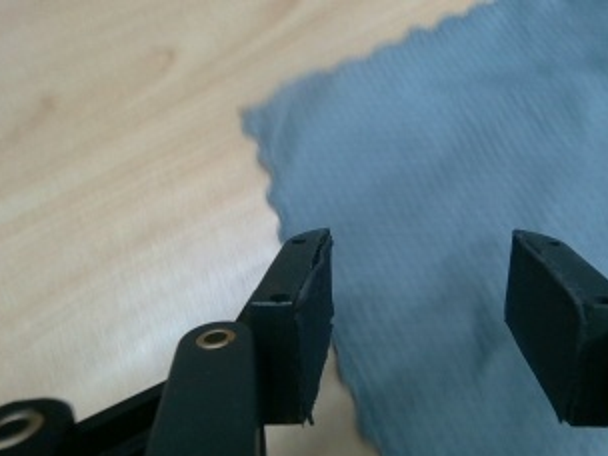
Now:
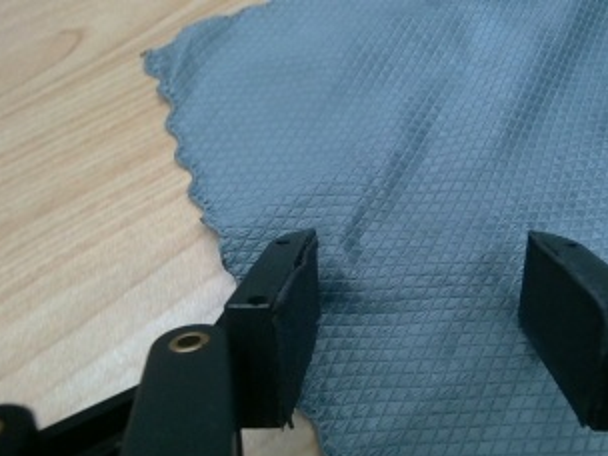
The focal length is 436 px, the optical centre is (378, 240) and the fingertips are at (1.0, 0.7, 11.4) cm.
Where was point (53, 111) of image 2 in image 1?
[147, 133]
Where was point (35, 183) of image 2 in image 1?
[132, 208]
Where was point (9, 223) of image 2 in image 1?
[108, 249]
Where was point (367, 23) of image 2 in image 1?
[474, 90]
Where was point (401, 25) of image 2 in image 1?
[511, 95]
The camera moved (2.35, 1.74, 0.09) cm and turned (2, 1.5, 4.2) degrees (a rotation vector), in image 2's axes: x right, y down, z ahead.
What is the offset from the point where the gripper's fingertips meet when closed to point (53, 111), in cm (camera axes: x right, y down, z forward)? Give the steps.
Same point in image 1: (147, 133)
Lens distortion: small
Without the rotation = (147, 133) rotated by (-2, -1.5, -4.2) degrees = (127, 165)
Parallax in x = 127 - 53 = 74 px
Pixels from centre = 127 - 378 = -251 px
Depth = (focal length · move right - pixels from centre · move ahead) / parallax = (436 · 2.35 - (-251) · 0.09) / 74 = (1024.6 - (-22.59)) / 74 = 1047.19 / 74 = 14.2 cm
Right of the camera ≈ -10.8 cm
Down from the camera ≈ -4.2 cm
From the fingertips = (right, down, depth) - fingertips = (-10.8, -4.2, 14.2) - (1.0, 0.7, 11.4) = (-11.8, -4.9, 2.8) cm
Would closing now pinch that exact spot? no
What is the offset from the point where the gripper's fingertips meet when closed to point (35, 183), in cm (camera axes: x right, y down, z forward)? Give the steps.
Same point in image 1: (132, 208)
Lens distortion: small
Without the rotation = (132, 208) rotated by (-2, -1.5, -4.2) degrees = (116, 242)
Parallax in x = 116 - 35 = 81 px
Pixels from centre = 116 - 378 = -262 px
Depth = (focal length · move right - pixels from centre · move ahead) / parallax = (436 · 2.35 - (-262) · 0.09) / 81 = (1024.6 - (-23.58)) / 81 = 1048.18 / 81 = 12.9 cm
Right of the camera = (x - centre x) · depth / focal length = (35 - 378) · 12.9 / 436 = -10.1 cm
Down from the camera = (y - centre y) · depth / focal length = (183 - 240) · 12.9 / 436 = -1.7 cm
From the fingertips = (right, down, depth) - fingertips = (-10.1, -1.7, 12.9) - (1.0, 0.7, 11.4) = (-11.1, -2.4, 1.5) cm
Would closing now pinch that exact spot? no
